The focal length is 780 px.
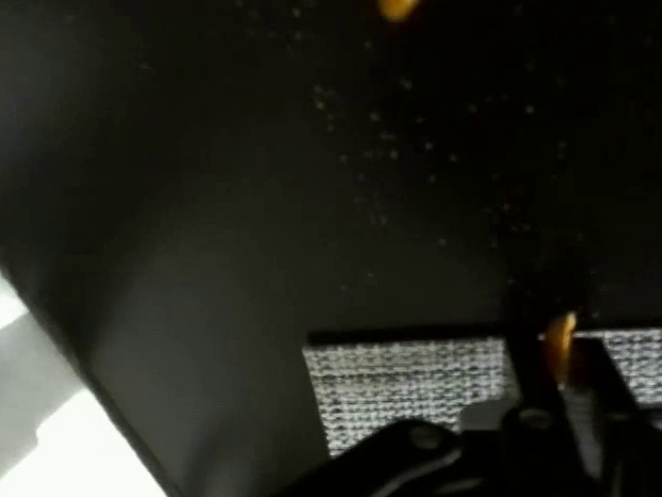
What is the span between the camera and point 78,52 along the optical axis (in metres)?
0.159

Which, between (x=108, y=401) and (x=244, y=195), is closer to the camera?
(x=244, y=195)

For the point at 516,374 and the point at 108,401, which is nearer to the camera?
the point at 516,374

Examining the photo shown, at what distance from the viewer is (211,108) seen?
0.526 ft

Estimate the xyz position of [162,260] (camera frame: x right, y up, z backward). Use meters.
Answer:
(-0.037, -0.003, -0.181)

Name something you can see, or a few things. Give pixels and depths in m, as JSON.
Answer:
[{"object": "small orange-brown bean", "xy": [561, 345], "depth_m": 0.163}]

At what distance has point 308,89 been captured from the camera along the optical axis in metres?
0.155

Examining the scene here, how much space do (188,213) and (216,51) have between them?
0.037m

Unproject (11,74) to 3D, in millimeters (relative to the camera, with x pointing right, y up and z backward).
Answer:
(-62, 34, -164)

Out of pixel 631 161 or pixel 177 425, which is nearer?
pixel 631 161

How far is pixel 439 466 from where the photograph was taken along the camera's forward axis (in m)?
0.112

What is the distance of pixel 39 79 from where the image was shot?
16.4 centimetres

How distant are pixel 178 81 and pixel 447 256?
65 mm

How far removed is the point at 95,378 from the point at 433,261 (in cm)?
9.2

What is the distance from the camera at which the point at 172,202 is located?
6.80 inches

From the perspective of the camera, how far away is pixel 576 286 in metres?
0.166

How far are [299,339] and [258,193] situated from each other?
3.8cm

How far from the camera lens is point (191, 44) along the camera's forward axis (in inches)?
6.09
